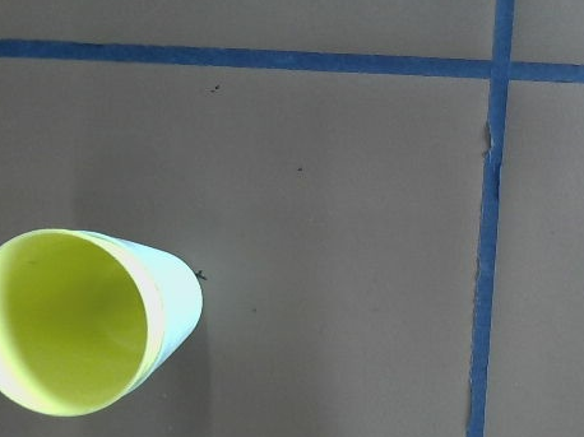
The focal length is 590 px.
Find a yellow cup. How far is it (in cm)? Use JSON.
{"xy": [79, 312], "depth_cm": 31.4}
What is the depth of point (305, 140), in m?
0.333
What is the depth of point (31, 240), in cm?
24.8
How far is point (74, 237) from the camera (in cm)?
25.7
